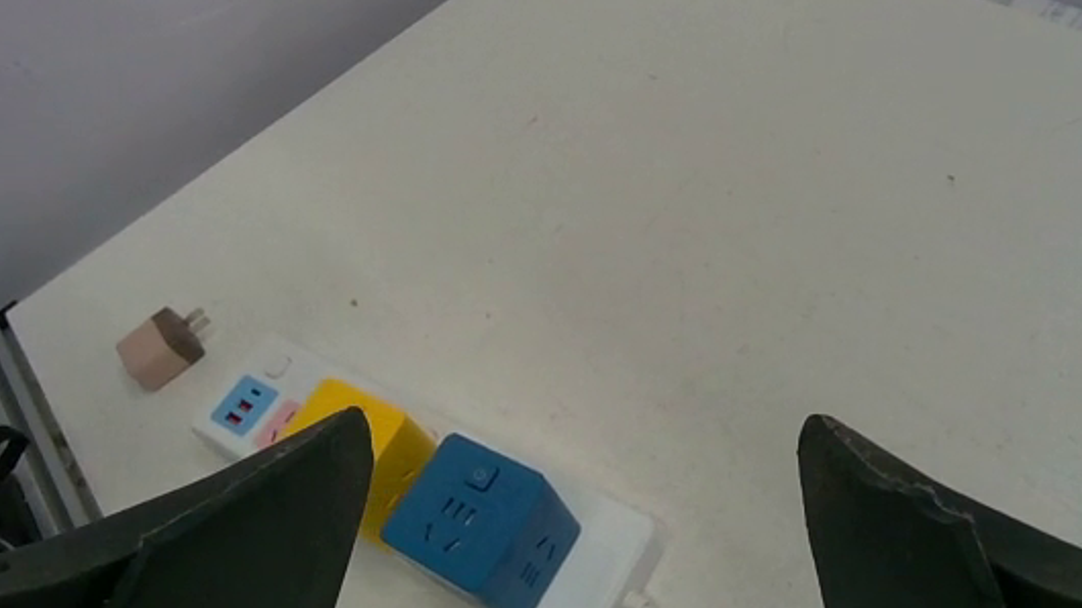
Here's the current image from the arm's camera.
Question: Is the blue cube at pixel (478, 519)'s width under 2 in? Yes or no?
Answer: No

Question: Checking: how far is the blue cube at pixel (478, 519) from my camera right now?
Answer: 347 mm

